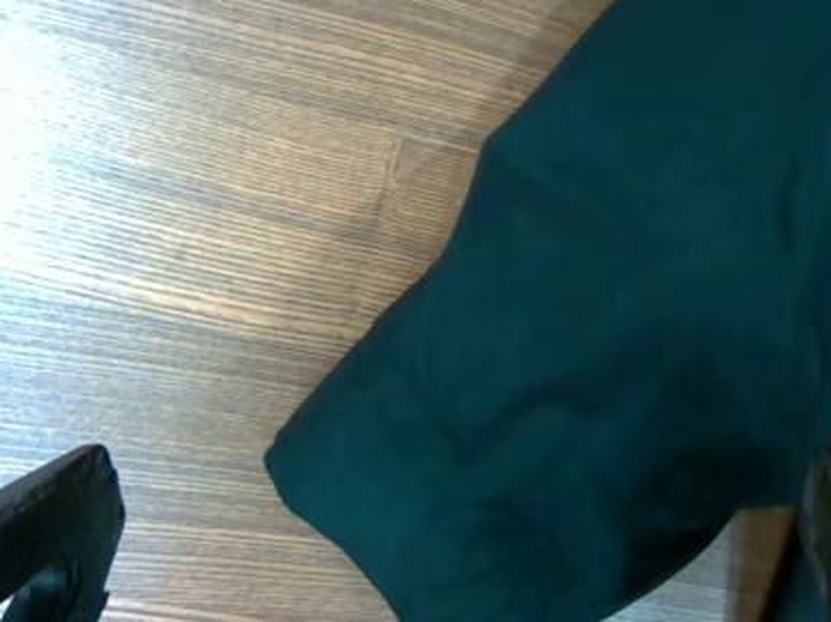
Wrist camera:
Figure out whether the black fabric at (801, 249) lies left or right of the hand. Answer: Right, that's it.
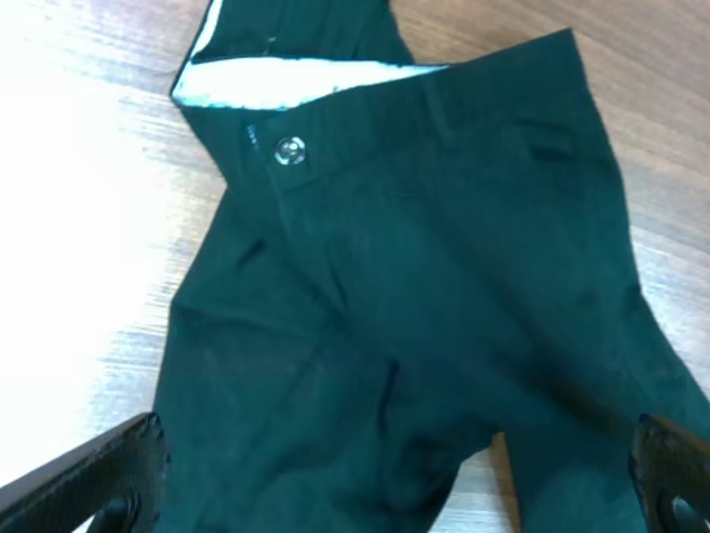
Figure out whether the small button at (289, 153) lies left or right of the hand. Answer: Left, that's it.
